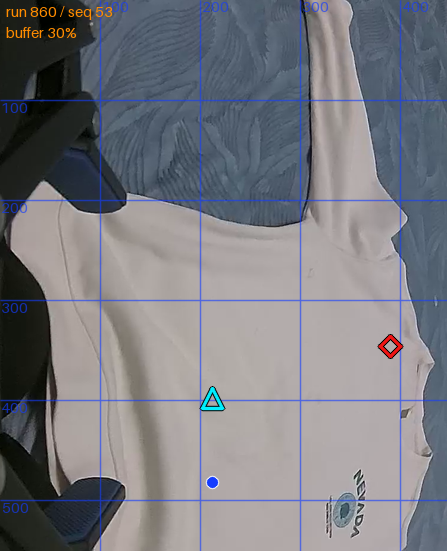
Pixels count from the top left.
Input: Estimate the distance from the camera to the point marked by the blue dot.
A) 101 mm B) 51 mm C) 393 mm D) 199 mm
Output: C
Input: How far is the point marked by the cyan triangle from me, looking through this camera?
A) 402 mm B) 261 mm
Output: A
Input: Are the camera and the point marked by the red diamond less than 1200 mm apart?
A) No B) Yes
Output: B
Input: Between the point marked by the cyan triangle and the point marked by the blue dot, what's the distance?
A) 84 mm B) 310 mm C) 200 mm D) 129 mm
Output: A
